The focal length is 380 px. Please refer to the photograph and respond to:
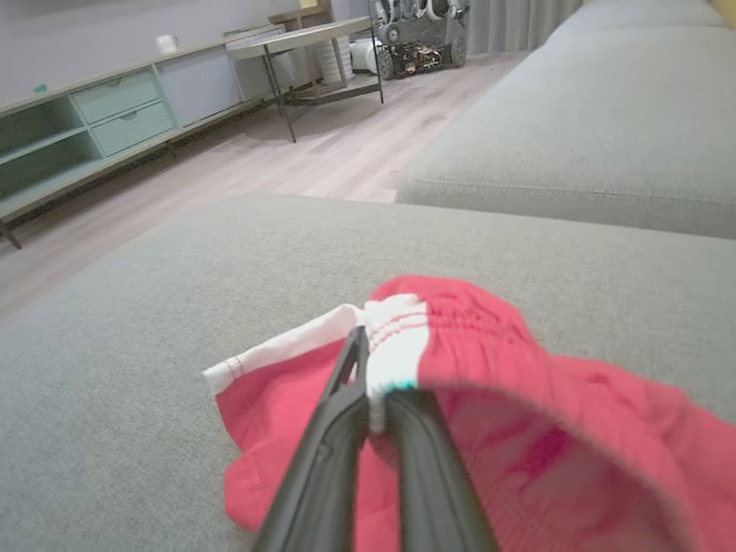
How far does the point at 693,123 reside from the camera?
47.8 centimetres

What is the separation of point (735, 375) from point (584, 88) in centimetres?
64.0

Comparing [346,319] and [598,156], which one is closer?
[346,319]

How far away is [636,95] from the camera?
586 millimetres

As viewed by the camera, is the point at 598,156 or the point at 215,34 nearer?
the point at 598,156

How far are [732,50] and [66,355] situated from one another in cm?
124.3

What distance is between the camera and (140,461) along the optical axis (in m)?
0.207

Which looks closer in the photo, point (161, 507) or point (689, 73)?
point (161, 507)

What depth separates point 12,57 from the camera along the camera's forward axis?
169.3 centimetres

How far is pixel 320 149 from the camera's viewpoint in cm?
191.3

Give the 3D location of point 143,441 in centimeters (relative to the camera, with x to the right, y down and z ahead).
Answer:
(-13.4, 9.8, 21.7)

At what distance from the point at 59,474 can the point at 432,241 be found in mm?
309

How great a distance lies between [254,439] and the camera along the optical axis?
18.8 cm

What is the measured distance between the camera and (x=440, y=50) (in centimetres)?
295.1

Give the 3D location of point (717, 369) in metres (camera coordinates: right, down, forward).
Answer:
(0.174, 0.046, 0.177)

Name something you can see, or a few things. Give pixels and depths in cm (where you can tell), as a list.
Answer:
- garment [556,414]
- low cabinet [50,137]: 168.7 cm

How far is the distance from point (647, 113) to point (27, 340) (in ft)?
2.556

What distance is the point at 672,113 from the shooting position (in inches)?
20.05
